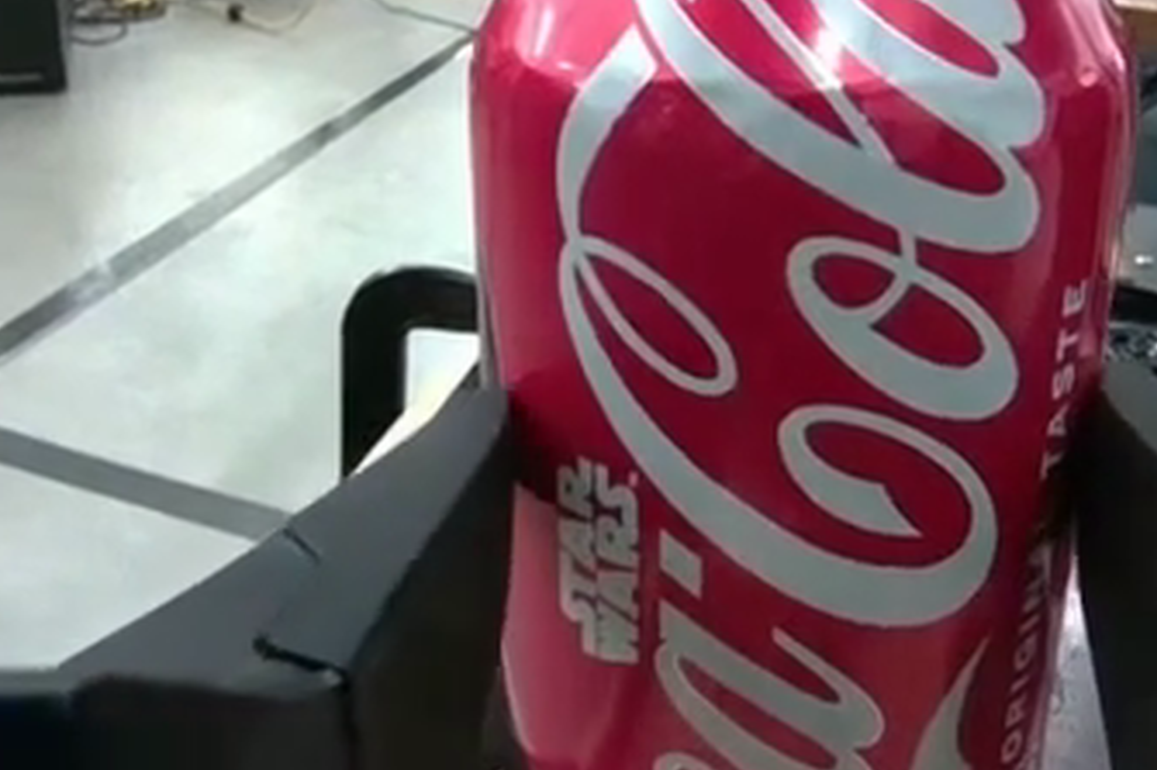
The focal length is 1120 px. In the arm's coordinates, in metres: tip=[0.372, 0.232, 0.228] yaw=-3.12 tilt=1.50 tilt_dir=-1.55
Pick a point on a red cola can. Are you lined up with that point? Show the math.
Red cola can: at (802, 340)
Where the gripper would land if lowered straight down: (721, 442)
Offset right in the picture ≈ 0.003 m
Offset up in the picture ≈ -0.018 m (measured parallel to the ground, though from here the point appears above the landing spot)
Picture right, in the arm's axes = (cos(yaw), sin(yaw)) = (cos(-3.12), sin(-3.12)) = (-1.000, -0.022)
Picture up, in the arm's axes = (-sin(yaw), cos(yaw)) = (0.022, -1.000)
Move = offset right × picture right + offset up × picture up = 0.003 × (-1.000, -0.022) + (-0.018) × (0.022, -1.000) = (-0.003, 0.018) m
Target = tip + move = (0.372, 0.232) + (-0.003, 0.018) = (0.369, 0.250) m
Length of the move = √((-0.003)² + 0.018²) = 0.018 m
Lined up (within 0.02 m)? 0.018 < 0.02, so yes
